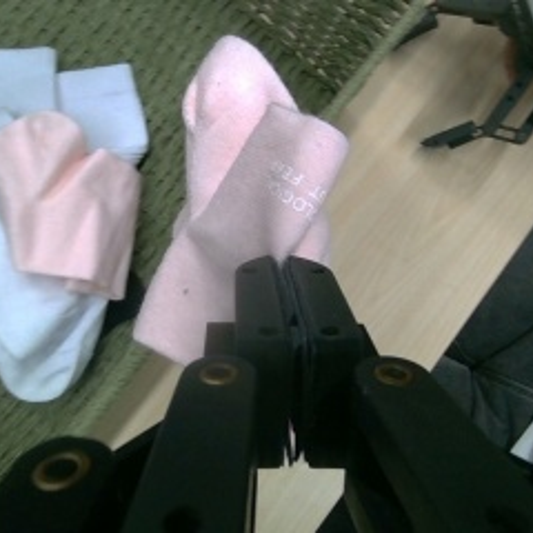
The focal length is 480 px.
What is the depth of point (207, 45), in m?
0.346
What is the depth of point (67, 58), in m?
0.324
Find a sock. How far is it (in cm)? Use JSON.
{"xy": [260, 214], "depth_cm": 13.4}
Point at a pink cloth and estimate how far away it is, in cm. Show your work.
Location: (67, 189)
Endpoints: (47, 274), (69, 118)
Apparent size = √((69 − 47)² + (274 − 118)²) = 158 px
True size ≈ 9.0 cm
Distance = focal length × true size ÷ apparent size = 480 × 9.0 ÷ 158 = 27.3 cm
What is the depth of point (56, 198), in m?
0.263
